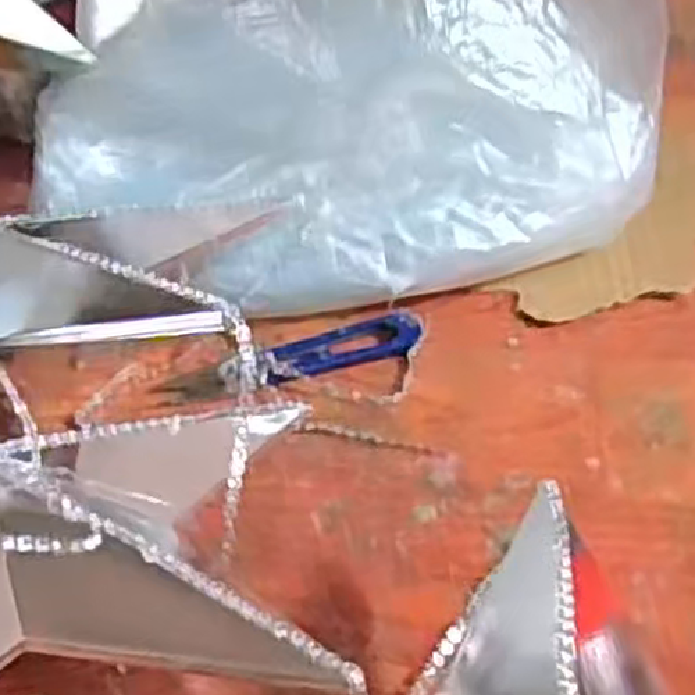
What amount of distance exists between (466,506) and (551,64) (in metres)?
0.201

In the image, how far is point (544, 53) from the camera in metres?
0.478

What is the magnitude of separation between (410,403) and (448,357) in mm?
34

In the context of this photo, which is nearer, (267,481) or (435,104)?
(267,481)

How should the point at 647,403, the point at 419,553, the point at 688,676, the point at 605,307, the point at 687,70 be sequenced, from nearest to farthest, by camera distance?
1. the point at 688,676
2. the point at 419,553
3. the point at 647,403
4. the point at 605,307
5. the point at 687,70

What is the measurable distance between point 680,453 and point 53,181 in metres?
0.307

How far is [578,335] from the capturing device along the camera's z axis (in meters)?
0.497

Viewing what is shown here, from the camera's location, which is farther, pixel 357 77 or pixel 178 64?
pixel 178 64

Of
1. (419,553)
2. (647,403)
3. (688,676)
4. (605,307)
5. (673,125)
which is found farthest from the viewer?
(673,125)

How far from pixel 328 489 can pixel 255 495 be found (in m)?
0.029

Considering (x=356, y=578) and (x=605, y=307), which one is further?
(x=605, y=307)

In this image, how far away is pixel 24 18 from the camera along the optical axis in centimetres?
56.0

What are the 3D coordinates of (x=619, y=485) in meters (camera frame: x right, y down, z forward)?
(0.106, 0.054, 0.427)

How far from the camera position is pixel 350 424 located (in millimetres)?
446

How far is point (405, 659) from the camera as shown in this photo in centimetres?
36.0

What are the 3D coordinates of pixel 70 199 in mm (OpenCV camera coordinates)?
(-131, -70, 503)

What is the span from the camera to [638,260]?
0.543 meters

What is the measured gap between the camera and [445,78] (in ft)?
1.555

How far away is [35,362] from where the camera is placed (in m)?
0.457

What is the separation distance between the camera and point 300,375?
0.469 m

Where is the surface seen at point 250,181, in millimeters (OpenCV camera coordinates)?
(-45, -77, 498)

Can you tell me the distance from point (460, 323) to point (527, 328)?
3.0 centimetres

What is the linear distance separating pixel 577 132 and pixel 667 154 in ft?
0.526
